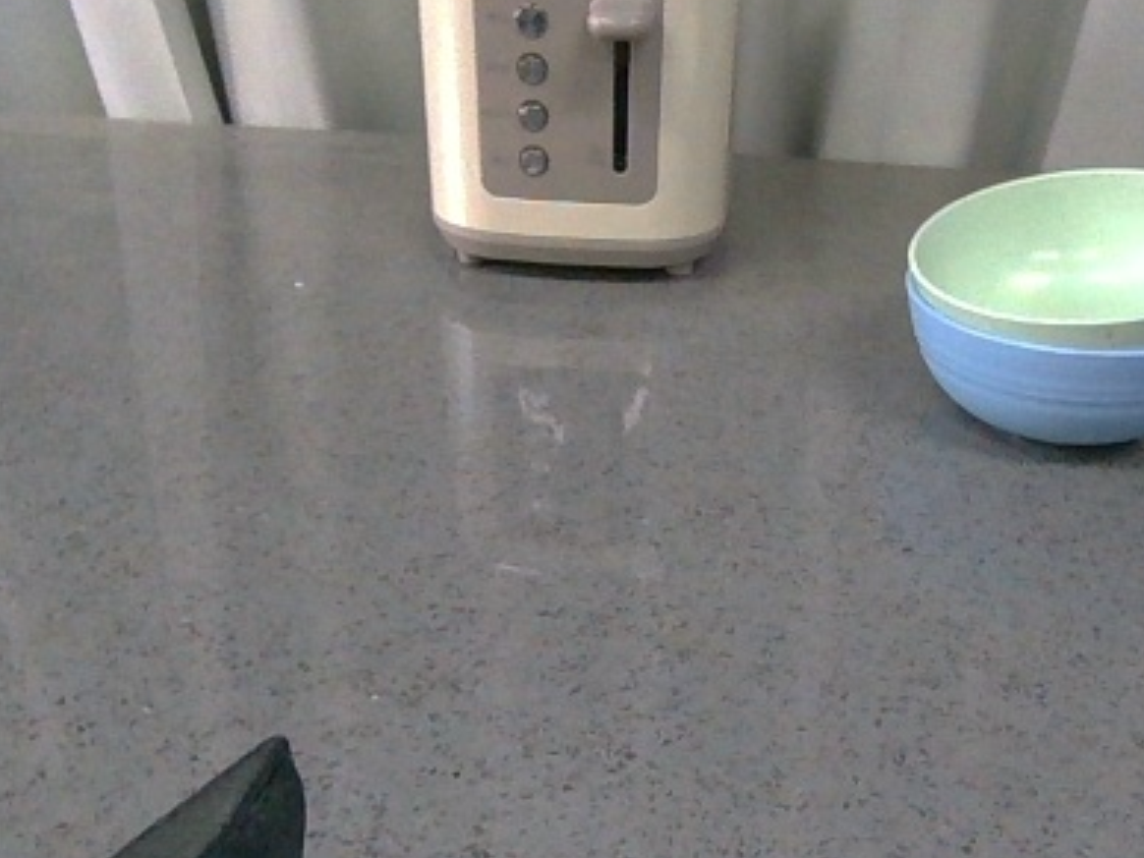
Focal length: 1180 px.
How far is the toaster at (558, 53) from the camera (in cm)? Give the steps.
Physical size ≈ 14.2 cm
Edges: (421, 47), (733, 61)
Size in the image = √((733 − 421)² + (61 − 47)²) = 312 px
Depth = focal length × physical size / size in the image = 1180 × 14.2 / 312 = 53.7 cm
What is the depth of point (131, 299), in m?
0.568
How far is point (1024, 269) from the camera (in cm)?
50.3
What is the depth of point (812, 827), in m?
0.289
